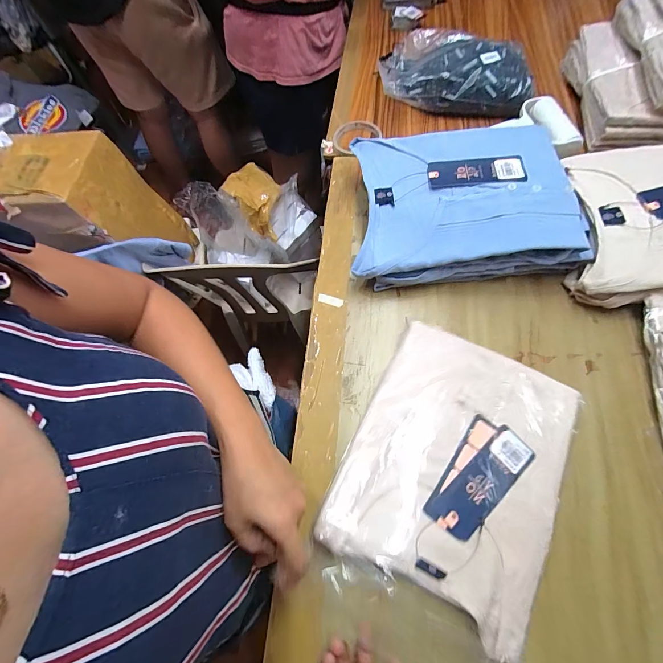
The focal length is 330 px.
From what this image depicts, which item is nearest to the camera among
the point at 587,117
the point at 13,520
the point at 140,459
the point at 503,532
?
the point at 13,520

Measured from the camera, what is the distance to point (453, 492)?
336 millimetres

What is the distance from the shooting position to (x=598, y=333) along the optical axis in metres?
0.42

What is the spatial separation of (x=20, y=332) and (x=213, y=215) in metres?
0.75

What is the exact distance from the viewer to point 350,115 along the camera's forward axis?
0.65m

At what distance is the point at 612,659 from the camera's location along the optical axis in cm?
30.0

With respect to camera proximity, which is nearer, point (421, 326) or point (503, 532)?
point (503, 532)

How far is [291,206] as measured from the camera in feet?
2.76

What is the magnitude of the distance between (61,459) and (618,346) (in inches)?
21.72

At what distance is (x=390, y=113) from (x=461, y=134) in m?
0.21

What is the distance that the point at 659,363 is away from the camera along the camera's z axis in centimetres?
37.7

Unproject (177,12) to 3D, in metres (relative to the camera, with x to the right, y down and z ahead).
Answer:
(-0.439, -0.908, 0.950)

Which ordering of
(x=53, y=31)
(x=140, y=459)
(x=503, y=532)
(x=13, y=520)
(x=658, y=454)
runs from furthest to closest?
(x=53, y=31), (x=658, y=454), (x=503, y=532), (x=140, y=459), (x=13, y=520)

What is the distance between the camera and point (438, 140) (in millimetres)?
464

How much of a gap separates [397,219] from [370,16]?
64.7 cm

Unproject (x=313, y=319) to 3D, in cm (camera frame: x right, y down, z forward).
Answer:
(-2.4, -1.6, 44.6)

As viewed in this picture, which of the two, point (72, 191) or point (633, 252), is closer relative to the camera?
point (633, 252)

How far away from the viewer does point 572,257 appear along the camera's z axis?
0.41 metres

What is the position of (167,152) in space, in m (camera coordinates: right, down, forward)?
(-0.683, -0.744, 1.385)

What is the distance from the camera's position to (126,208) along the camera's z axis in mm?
757

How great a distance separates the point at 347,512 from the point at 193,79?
1.33 metres

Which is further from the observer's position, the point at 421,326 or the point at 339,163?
the point at 339,163

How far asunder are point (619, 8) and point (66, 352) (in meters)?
0.90
